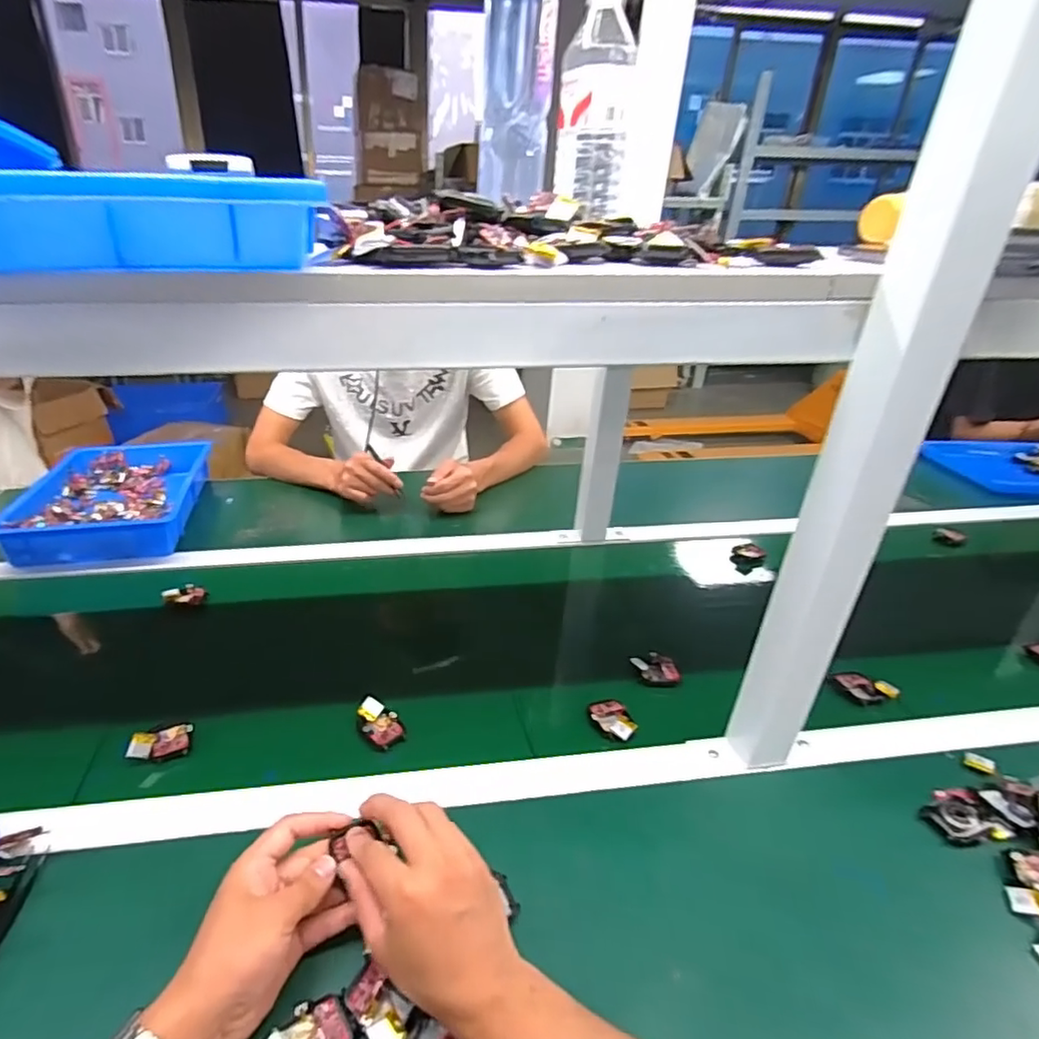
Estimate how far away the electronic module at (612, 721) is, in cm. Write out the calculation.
Opposite edges: (592, 703), (630, 740)
Actual size ~ 5.4 cm
Apparent size = sqrt((630 - 592)**2 + (740 - 703)**2) = 53 px
Focal length ~ 590 px
Depth = focal length * actual size / apparent size = 590 * 5.4 / 53 = 60.1 cm
